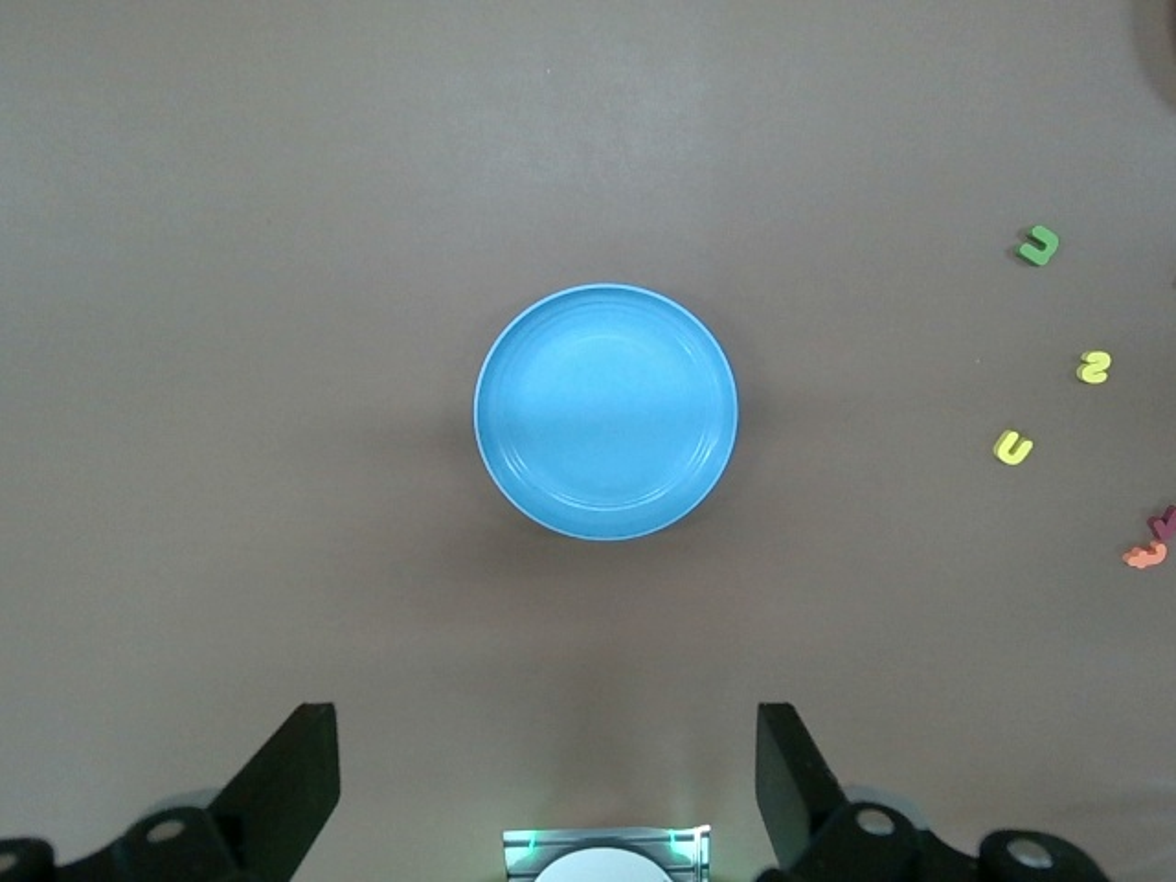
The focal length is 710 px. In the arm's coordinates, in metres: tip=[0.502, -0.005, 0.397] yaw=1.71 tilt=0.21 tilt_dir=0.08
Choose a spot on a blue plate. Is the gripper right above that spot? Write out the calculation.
Blue plate: at (607, 405)
Spot straight below the gripper: (586, 375)
Offset right in the image ≈ 0.016 m
Offset up in the image ≈ -0.022 m
Image right, in the arm's axes = (cos(yaw), sin(yaw)) = (cos(1.71), sin(1.71)) = (-0.139, 0.990)
Image up, in the arm's axes = (-sin(yaw), cos(yaw)) = (-0.990, -0.139)
Move = offset right · image right + offset up · image up = 0.016 · (-0.139, 0.990) + (-0.022) · (-0.990, -0.139) = (0.020, 0.019) m
New position = tip + move = (0.502, -0.005) + (0.020, 0.019) = (0.522, 0.014) m
Distance to move = √(0.020² + 0.019²) = 0.028 m
Lined up (within 0.02 m)? 0.028 ≥ 0.02, so no
